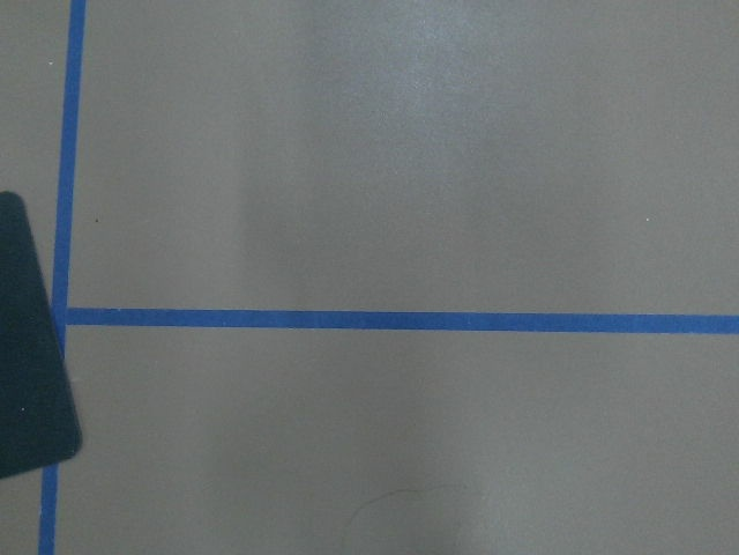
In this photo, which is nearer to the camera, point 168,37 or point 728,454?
point 728,454

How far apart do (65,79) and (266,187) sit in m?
0.144

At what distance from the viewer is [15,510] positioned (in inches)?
12.18

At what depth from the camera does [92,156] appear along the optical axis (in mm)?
321

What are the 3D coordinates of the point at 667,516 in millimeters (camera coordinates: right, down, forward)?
(159, 128, 283)

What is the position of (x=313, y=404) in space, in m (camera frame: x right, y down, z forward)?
(-0.032, 0.073, 0.301)

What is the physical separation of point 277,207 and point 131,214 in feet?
0.290

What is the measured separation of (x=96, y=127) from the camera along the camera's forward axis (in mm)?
322

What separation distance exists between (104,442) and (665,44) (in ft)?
1.291

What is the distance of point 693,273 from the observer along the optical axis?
0.290m

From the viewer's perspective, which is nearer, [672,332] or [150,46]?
[672,332]

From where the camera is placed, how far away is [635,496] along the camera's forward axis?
285mm

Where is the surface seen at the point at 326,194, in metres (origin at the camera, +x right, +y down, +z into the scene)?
(-0.025, -0.047, 0.309)

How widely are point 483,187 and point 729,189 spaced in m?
0.134

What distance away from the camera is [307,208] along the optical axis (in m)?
0.309

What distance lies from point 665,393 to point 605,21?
0.692 feet

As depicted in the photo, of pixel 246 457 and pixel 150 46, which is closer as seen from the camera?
pixel 246 457

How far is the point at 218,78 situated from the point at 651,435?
1.044ft

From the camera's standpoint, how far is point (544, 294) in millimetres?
296

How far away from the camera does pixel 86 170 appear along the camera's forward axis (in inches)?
12.61

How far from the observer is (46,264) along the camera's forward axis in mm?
318
